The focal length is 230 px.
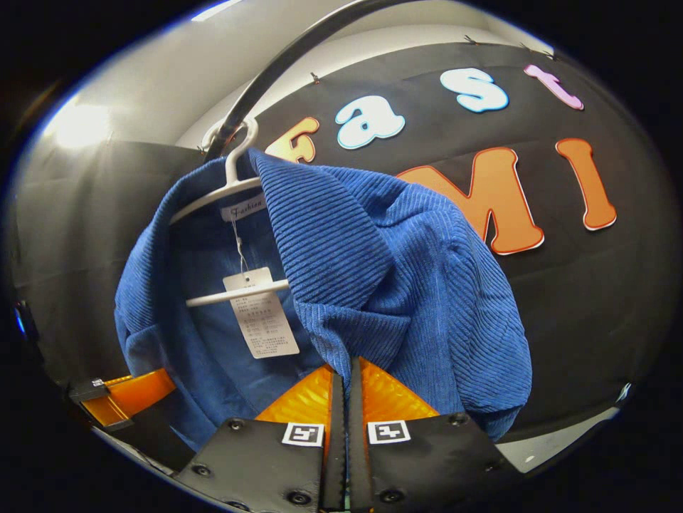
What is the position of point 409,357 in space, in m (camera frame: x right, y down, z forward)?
(0.047, 0.079, 0.140)

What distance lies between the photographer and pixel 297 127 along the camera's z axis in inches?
30.17

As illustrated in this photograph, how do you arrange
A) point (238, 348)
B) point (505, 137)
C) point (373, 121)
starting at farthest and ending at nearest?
point (373, 121) → point (505, 137) → point (238, 348)

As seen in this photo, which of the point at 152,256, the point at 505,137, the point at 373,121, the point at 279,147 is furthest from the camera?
the point at 279,147

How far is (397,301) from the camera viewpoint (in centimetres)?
14.5

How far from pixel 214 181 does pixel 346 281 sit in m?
0.150

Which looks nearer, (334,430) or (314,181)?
(334,430)

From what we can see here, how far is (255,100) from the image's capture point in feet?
0.459

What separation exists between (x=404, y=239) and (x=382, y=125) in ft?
2.144

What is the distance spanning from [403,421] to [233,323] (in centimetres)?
17.2

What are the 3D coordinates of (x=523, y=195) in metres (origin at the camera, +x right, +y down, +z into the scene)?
(0.475, -0.184, 0.436)

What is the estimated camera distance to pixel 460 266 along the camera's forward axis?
13.5 cm

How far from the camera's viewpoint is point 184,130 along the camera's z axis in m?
1.192

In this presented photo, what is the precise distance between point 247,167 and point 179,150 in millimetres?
1169

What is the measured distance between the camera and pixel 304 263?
12.7 cm

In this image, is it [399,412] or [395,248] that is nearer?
[399,412]

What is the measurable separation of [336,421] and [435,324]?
0.318 feet

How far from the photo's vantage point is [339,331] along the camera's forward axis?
0.408 feet

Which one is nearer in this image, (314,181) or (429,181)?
(314,181)

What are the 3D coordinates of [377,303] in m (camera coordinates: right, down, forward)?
(0.023, 0.034, 0.144)

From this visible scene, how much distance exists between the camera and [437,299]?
14.2 cm

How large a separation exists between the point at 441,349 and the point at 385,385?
0.055 metres

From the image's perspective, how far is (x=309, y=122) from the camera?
0.738m
